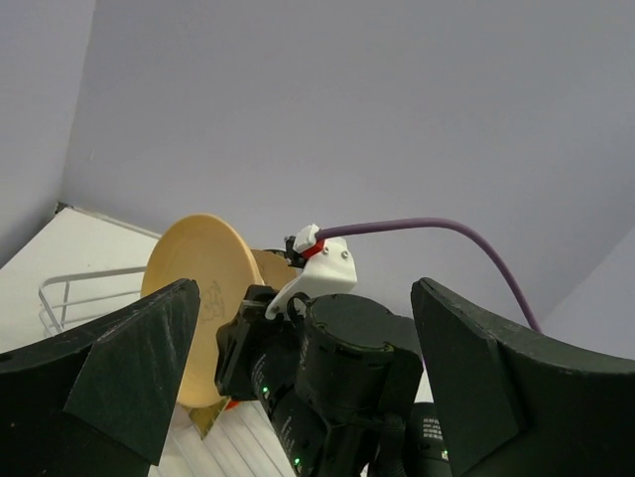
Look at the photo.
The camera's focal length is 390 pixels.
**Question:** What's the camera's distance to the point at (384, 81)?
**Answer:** 27.0in

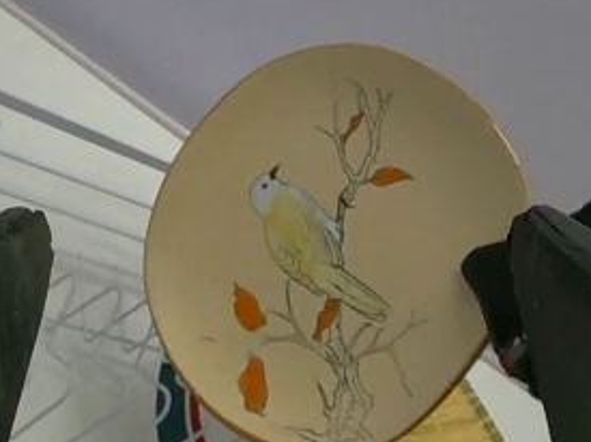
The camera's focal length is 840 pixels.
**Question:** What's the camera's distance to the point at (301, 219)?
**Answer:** 17.0in

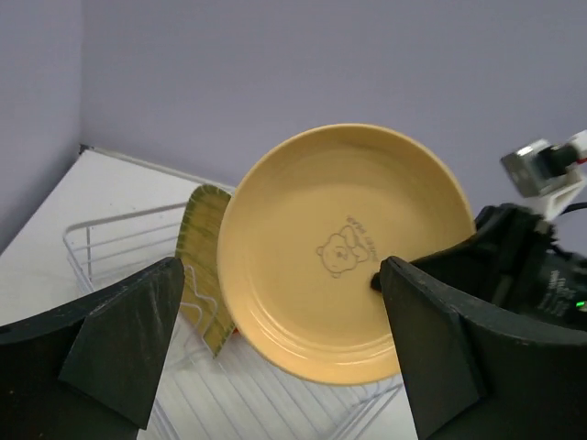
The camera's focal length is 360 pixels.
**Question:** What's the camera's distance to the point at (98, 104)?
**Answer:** 27.4in

